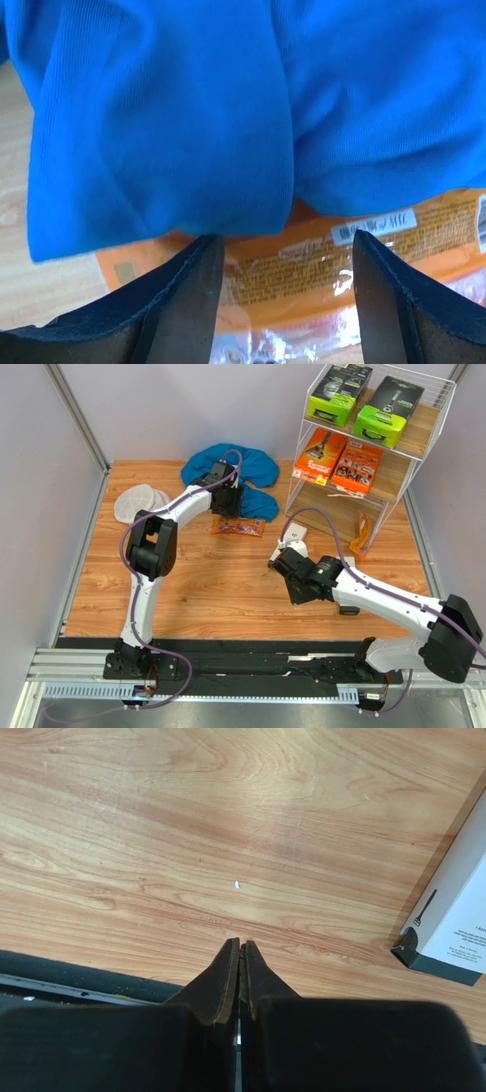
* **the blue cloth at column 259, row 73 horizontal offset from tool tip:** left 7 mm
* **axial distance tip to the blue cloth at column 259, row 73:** 7 mm
